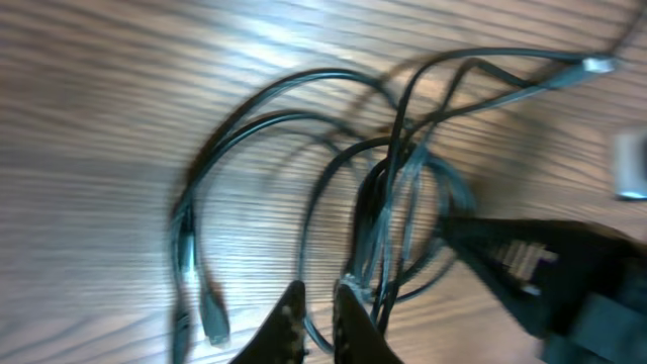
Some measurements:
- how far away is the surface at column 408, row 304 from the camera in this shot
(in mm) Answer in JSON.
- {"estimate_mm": 264}
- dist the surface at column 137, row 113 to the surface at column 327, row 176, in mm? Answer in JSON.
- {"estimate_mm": 98}
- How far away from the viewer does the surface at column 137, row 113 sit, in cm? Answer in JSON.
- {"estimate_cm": 14.3}
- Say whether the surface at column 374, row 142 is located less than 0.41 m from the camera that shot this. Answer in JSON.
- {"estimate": true}
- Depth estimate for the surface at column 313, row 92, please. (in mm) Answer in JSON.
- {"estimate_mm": 166}
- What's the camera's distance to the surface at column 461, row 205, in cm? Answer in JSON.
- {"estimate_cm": 23.6}
